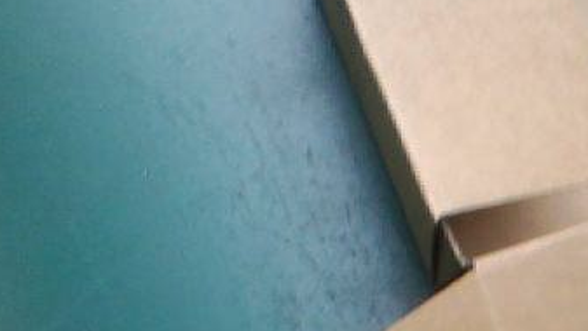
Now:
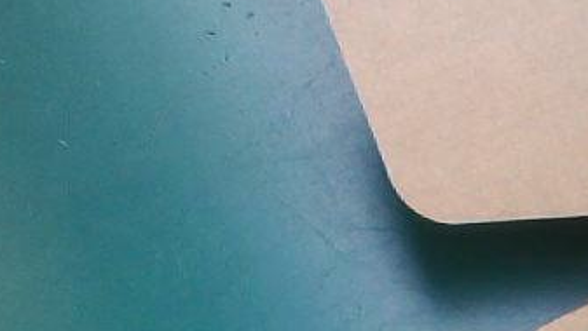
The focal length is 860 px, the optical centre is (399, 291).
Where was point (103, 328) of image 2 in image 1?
out of view
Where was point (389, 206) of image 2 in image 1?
out of view
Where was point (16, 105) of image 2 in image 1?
out of view
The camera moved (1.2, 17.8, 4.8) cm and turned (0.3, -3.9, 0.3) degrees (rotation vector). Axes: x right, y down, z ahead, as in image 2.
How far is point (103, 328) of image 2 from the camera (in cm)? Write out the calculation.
Match in image 1: out of view, so can't triangulate
Depth ≈ 31.0 cm
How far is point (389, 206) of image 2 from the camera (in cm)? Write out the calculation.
Match in image 1: out of view, so can't triangulate
Depth ≈ 31.4 cm
